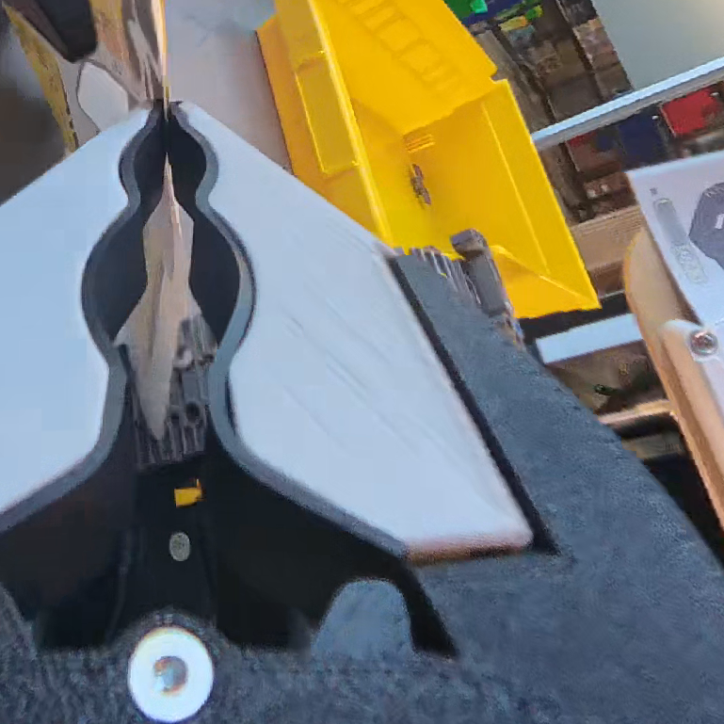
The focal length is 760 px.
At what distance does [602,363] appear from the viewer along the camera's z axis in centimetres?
412.0

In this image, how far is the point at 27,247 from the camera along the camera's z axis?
8.9 centimetres

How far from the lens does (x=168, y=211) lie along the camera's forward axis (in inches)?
5.69

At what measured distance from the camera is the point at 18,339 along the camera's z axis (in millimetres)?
78

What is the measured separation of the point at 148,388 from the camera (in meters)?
0.188

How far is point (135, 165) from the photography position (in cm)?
10.7

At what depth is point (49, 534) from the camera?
0.068 metres
